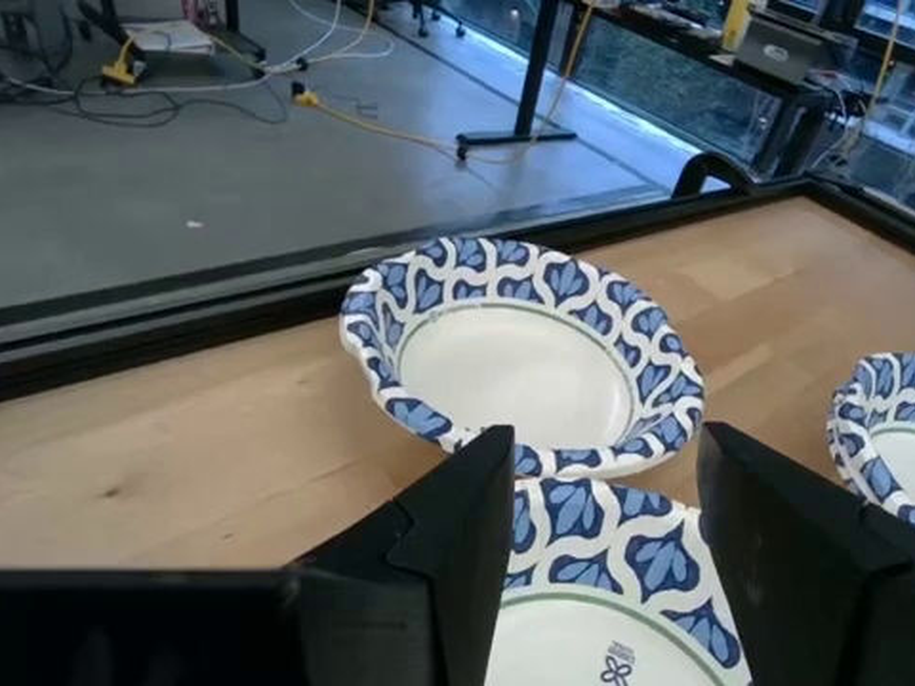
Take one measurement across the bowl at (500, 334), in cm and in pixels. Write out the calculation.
Physical size ≈ 18.0 cm
Opposite edges: (344, 300), (701, 416)
Size in the image = √((701 − 344)² + (416 − 300)²) = 375 px
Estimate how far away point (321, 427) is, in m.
0.29
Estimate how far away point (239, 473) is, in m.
0.26
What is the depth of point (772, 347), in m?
0.45
